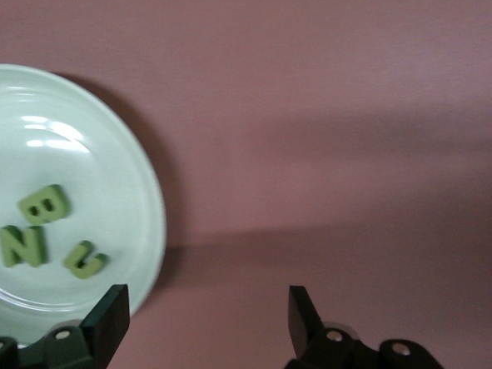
Please say distance from gripper finger tip until the plate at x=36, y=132. In mm, please.
Roughly 172 mm
